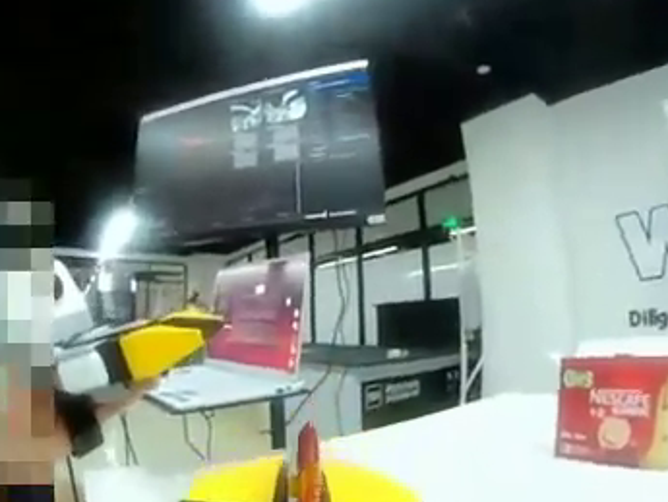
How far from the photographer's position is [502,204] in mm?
2812

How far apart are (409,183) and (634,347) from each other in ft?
13.095

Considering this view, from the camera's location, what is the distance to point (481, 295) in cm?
289.1

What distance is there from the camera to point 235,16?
2.063 meters

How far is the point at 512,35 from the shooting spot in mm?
2184

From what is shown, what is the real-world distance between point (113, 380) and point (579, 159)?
311.0cm

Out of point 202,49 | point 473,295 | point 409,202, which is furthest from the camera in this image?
point 409,202

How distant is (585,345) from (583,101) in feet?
8.951

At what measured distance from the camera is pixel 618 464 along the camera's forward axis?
44.4 centimetres

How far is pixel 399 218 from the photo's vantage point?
14.899 feet

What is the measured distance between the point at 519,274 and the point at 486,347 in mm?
587

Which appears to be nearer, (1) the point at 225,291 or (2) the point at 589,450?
(2) the point at 589,450

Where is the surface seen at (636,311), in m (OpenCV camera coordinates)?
(1.999, 0.359, 2.145)

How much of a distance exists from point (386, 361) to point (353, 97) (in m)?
1.960

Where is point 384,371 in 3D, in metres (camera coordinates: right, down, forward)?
(0.310, 0.721, 2.394)

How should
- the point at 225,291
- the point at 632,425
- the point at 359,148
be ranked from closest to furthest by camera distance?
the point at 632,425, the point at 359,148, the point at 225,291

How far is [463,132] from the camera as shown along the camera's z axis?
3.146m

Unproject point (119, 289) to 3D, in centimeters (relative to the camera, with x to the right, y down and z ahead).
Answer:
(-294.4, 51.4, 508.2)

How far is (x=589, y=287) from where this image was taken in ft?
8.021

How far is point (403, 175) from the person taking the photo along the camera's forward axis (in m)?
4.148

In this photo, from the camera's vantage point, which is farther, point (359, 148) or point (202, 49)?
point (202, 49)

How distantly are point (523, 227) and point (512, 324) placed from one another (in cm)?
67.8

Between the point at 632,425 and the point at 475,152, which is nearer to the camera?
the point at 632,425
